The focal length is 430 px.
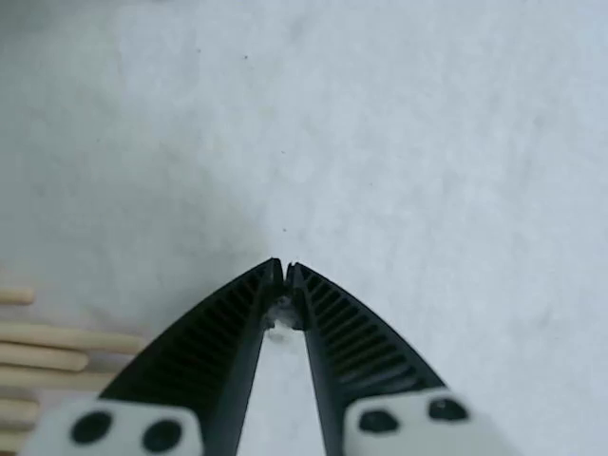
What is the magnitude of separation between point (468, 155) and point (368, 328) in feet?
0.394

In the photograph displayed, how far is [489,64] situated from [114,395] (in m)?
0.197

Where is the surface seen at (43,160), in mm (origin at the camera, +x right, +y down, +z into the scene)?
(-93, -22, 158)

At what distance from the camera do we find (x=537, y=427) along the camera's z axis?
194mm

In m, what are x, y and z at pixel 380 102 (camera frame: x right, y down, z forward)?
(0.035, -0.051, 0.185)

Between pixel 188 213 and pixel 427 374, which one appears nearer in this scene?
pixel 427 374

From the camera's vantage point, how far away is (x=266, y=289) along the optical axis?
0.126 m

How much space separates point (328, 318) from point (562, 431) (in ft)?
0.521

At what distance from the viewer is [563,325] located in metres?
0.198

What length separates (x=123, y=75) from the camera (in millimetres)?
164

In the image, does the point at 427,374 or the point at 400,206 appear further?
the point at 400,206

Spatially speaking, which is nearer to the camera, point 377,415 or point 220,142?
point 377,415

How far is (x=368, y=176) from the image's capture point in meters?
0.183

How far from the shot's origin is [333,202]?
0.586 ft

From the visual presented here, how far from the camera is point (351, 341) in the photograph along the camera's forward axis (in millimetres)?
101

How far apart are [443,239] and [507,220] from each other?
0.033 m

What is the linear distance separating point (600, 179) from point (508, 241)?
6.0cm

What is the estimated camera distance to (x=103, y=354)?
0.517 ft

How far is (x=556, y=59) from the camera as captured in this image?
20.5 cm

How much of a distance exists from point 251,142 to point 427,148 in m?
0.077

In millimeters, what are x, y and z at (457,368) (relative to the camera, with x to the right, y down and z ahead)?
(68, 63, 187)
